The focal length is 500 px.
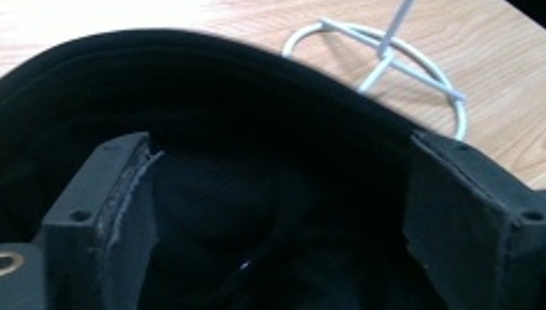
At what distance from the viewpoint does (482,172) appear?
88 mm

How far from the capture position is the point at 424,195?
0.326ft

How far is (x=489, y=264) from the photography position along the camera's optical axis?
7.9 cm

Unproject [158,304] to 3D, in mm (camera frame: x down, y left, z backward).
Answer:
(57, 44, -189)

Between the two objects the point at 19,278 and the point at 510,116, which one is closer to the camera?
the point at 19,278

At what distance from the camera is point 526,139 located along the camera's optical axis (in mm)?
376

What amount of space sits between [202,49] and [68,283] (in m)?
0.095

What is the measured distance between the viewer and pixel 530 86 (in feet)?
1.415

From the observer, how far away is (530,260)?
2.95 inches

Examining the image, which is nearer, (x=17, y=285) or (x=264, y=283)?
(x=17, y=285)

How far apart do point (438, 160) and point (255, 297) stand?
13.0 cm

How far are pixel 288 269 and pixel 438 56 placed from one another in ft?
0.900

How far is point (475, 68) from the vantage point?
1.384 ft

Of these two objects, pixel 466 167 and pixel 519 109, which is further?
pixel 519 109

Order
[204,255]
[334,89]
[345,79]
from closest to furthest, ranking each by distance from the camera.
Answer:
[334,89] < [204,255] < [345,79]

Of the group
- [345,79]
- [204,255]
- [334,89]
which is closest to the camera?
[334,89]

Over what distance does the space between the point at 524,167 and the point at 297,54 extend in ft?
0.563

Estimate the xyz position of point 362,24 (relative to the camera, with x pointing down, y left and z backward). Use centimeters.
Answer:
(-10.6, -7.1, -41.2)

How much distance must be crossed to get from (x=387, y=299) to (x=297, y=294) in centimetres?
3.8

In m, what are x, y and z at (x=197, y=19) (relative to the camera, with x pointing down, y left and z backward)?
(-0.095, 0.053, -0.347)

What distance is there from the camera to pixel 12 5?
0.971ft

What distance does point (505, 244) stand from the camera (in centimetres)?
7.6

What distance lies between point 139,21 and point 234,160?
0.183 m
